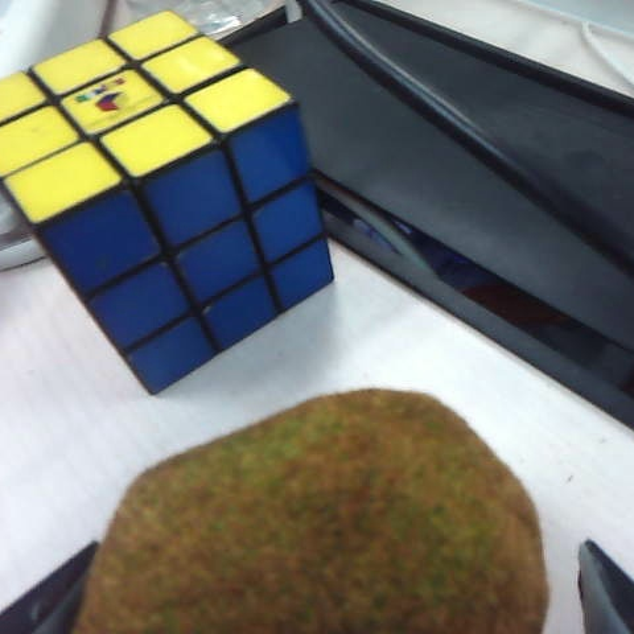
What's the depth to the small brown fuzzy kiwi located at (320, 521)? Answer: 3.1 in.
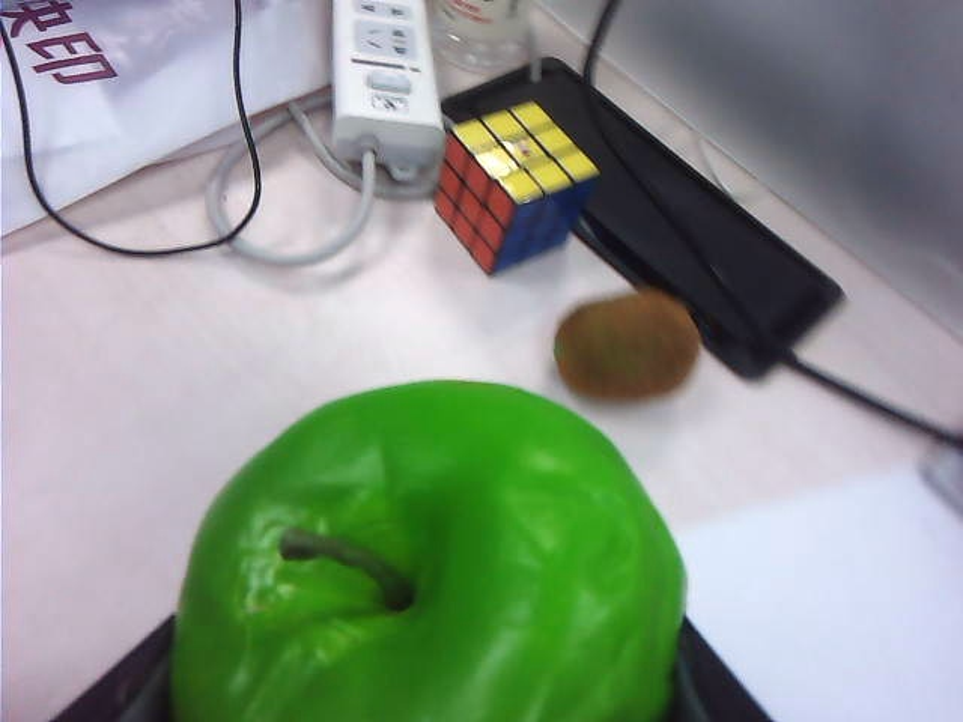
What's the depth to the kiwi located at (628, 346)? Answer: 12.0 in.
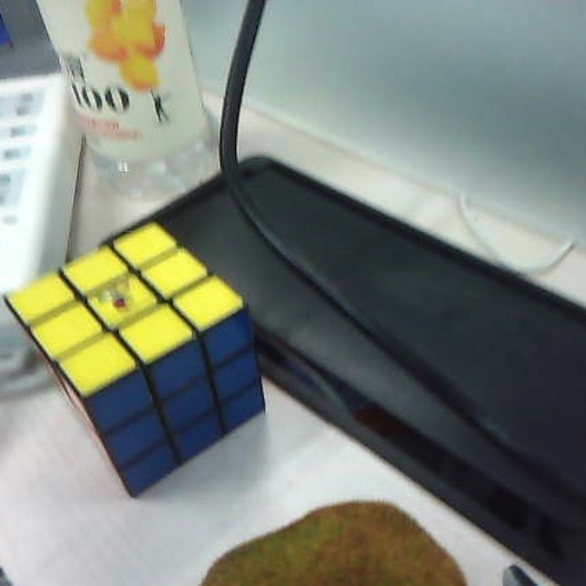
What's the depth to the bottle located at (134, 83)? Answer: 11.2 in.
